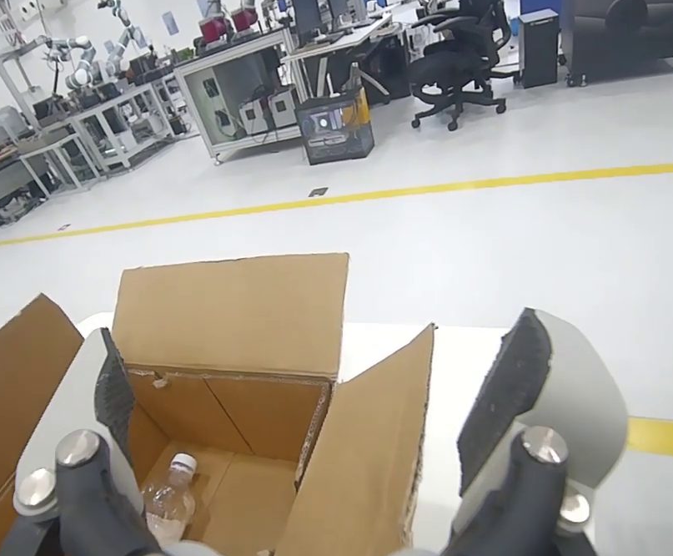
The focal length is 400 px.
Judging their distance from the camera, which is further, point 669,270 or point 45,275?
point 45,275

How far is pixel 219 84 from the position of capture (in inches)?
137.92

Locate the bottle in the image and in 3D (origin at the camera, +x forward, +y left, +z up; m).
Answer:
(173, 500), at (0.438, 0.196, -0.264)

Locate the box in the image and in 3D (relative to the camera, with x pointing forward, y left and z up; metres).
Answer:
[232,314], at (0.411, 0.111, -0.038)

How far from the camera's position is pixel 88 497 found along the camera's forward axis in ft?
0.21

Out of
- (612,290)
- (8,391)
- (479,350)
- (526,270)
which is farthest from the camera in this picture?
(526,270)

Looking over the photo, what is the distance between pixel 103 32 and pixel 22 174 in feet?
8.52

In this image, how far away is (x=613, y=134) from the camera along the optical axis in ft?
7.64

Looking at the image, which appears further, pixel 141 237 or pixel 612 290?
pixel 141 237

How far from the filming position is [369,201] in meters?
2.41

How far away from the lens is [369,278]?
5.954 ft

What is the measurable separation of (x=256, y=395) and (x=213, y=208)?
9.177 ft

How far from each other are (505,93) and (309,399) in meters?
3.59

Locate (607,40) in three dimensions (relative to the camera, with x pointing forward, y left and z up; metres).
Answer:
(2.828, -1.846, 1.622)

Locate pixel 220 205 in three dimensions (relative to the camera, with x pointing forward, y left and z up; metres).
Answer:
(2.992, 0.880, 0.531)

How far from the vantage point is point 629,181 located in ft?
6.29

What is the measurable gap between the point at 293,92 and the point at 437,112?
1149 mm

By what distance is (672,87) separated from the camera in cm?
264.6

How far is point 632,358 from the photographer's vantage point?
1.17 metres
